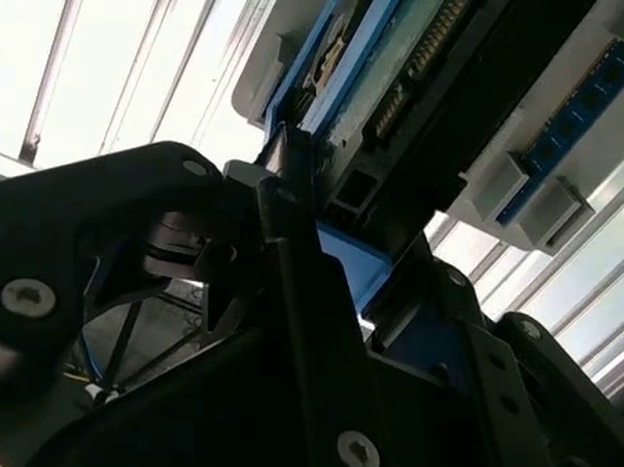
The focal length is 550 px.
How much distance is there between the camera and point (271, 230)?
101 mm

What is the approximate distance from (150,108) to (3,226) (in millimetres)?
238

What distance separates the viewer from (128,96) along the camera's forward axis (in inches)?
11.58

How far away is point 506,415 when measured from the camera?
84 mm

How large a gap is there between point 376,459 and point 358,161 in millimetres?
67

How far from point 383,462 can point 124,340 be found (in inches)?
52.16

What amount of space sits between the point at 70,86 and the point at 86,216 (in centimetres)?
24.0

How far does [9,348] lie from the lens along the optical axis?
6.1cm

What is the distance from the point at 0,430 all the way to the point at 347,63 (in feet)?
0.40

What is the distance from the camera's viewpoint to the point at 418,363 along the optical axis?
0.366 ft

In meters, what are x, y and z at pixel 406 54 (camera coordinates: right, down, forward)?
(0.020, -0.037, 0.114)

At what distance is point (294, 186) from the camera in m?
0.13

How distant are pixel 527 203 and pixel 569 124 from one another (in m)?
0.06

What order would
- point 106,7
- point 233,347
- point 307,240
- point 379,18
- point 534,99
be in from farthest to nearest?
point 534,99 > point 106,7 > point 379,18 > point 307,240 > point 233,347

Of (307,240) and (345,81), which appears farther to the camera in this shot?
(345,81)

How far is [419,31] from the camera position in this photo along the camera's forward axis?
111mm

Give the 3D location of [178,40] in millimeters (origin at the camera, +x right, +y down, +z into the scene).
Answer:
(-68, -99, 277)

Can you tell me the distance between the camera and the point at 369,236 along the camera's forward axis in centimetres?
12.3

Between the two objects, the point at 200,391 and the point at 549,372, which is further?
the point at 549,372

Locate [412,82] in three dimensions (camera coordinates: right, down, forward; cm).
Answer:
(2.0, -3.1, 11.1)

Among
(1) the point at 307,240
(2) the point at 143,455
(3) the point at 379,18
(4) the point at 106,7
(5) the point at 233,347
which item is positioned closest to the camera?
(2) the point at 143,455

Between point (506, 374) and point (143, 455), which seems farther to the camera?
point (506, 374)

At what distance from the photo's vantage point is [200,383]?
0.240 feet
